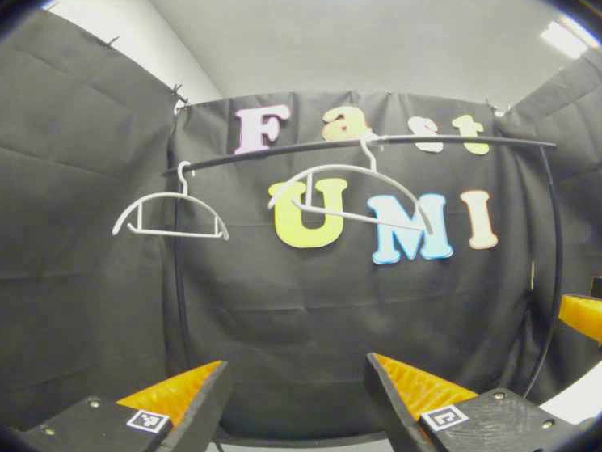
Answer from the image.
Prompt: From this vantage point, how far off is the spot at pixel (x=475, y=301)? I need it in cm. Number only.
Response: 81.4

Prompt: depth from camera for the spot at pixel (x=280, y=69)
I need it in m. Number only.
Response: 2.225

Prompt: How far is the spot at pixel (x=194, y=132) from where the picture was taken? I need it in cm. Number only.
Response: 122.3

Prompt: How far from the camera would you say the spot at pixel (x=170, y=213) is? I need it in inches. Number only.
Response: 43.3

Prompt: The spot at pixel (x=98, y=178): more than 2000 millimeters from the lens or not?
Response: nope

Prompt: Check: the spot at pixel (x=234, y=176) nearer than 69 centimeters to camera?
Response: nope

